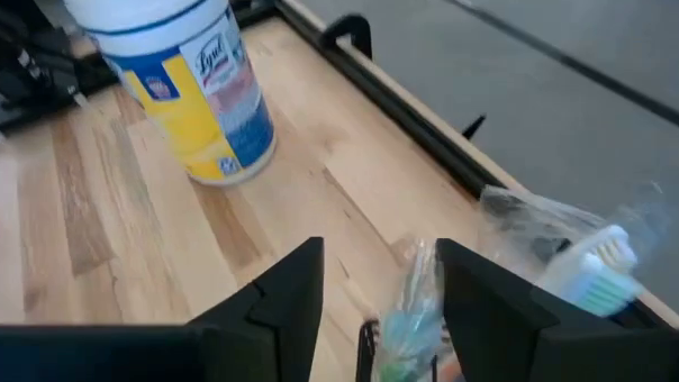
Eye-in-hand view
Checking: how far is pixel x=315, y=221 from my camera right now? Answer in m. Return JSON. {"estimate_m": 0.35}
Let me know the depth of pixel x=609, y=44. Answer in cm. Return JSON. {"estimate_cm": 176}
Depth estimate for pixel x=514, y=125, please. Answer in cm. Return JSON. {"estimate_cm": 153}
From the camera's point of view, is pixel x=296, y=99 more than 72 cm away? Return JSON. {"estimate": false}
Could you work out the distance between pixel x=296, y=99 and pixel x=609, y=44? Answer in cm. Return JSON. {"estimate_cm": 200}
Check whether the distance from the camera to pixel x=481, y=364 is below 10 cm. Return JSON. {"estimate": true}
